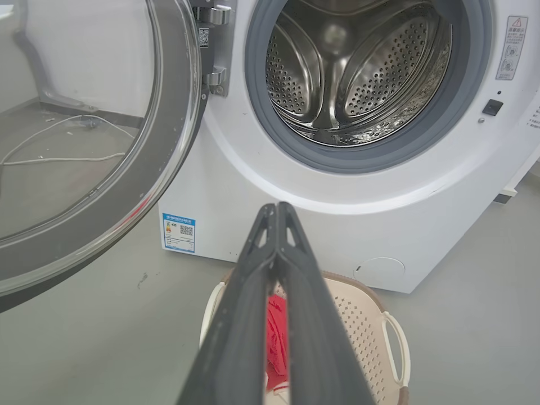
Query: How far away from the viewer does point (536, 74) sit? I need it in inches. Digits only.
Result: 13.6
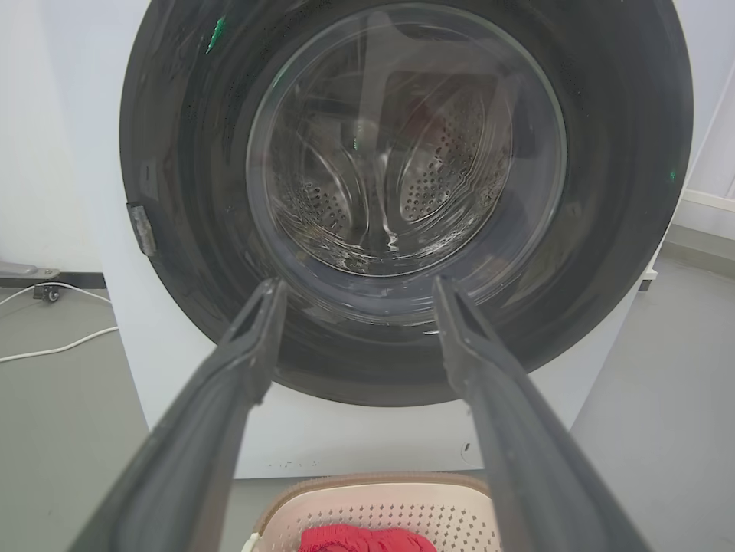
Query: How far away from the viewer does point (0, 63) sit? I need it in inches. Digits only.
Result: 29.5
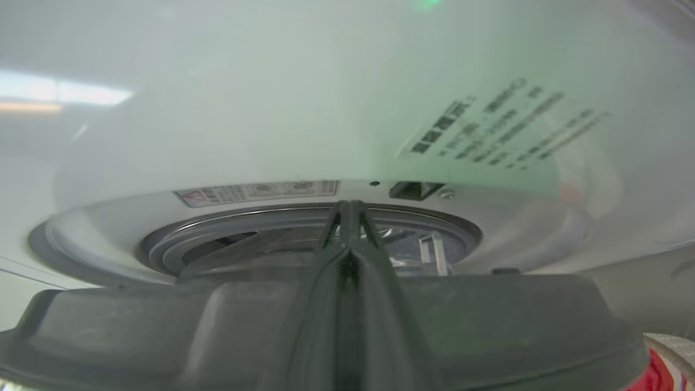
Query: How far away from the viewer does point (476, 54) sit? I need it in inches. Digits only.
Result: 2.6
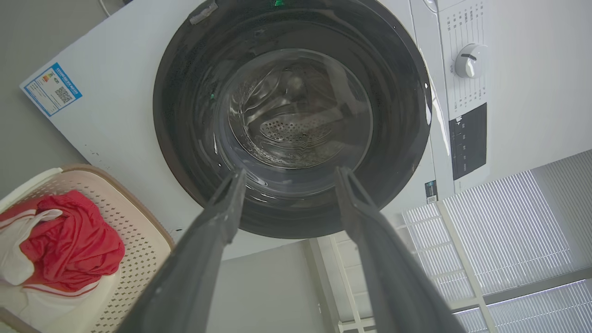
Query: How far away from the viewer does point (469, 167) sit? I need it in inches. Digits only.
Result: 19.6
